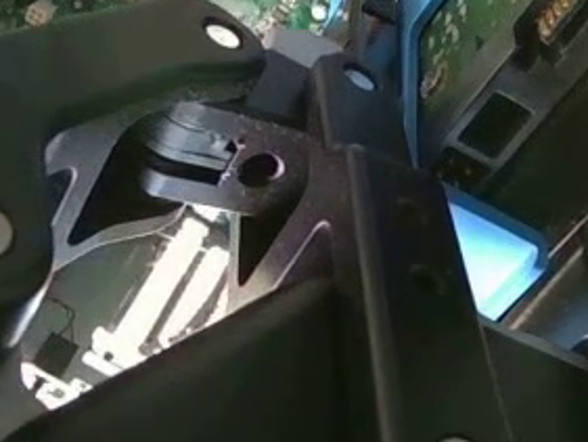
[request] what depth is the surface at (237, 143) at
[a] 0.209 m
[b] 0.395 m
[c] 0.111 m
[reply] c
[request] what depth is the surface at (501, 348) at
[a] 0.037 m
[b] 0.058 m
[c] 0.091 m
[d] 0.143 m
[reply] c
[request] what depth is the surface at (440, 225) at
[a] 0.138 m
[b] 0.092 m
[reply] b
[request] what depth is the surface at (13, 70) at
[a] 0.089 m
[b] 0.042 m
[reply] a
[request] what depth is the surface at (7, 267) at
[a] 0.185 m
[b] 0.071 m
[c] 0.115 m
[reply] b
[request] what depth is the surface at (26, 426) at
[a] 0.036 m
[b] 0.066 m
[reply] b
